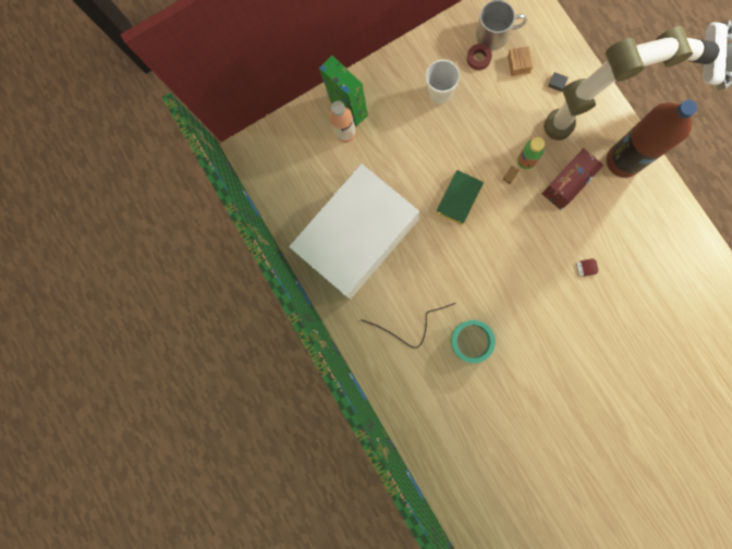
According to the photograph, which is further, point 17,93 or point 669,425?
point 17,93

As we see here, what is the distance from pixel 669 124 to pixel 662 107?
4.5cm

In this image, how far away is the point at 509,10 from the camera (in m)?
1.314

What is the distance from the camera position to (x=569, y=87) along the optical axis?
1.158m

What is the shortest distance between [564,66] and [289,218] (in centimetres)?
77.9

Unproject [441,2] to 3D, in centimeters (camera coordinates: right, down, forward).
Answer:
(21.9, -78.5, 159.1)

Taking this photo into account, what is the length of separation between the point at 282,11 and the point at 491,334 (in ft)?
2.863

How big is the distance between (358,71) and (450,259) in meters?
0.530

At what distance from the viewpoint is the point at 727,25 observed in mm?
1180

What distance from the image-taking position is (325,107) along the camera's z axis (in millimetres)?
1391

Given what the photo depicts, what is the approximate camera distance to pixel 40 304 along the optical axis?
2237 millimetres

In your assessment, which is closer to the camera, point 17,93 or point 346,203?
point 346,203

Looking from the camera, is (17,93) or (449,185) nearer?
(449,185)

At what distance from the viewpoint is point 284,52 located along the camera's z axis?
4.616ft

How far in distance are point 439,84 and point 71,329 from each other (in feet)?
5.668

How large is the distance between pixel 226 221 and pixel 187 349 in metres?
0.519

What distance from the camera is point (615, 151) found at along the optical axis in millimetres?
1257

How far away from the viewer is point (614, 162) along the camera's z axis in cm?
127.6

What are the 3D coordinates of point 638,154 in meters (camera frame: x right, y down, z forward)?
(0.587, -0.259, 1.169)

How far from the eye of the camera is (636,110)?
214.0 centimetres

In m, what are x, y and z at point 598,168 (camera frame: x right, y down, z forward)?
(0.531, -0.242, 1.243)
